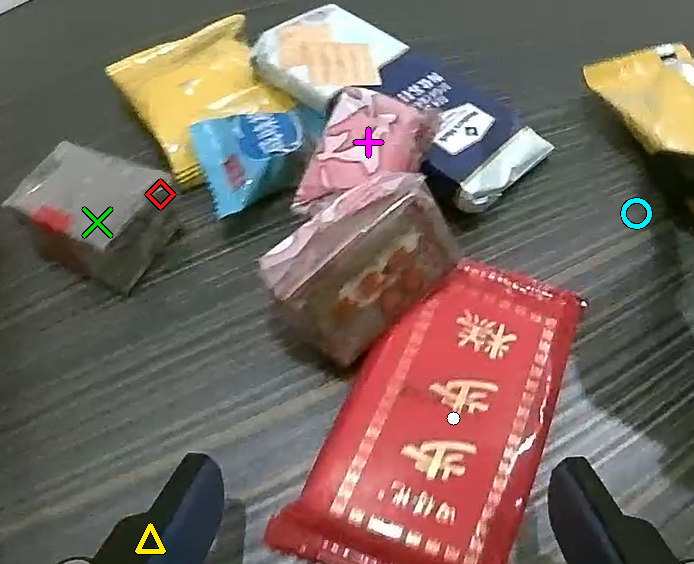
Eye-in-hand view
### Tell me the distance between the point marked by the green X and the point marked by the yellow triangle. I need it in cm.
11.5cm

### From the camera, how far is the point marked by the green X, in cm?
16.5cm

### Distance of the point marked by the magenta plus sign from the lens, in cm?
16.2cm

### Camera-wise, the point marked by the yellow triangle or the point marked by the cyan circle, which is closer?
the point marked by the yellow triangle

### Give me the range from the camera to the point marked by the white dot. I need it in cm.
13.6cm

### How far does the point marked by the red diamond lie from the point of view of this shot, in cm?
17.2cm

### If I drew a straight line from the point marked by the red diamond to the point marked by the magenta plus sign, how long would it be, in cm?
6.9cm

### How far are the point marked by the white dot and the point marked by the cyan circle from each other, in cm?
12.5cm

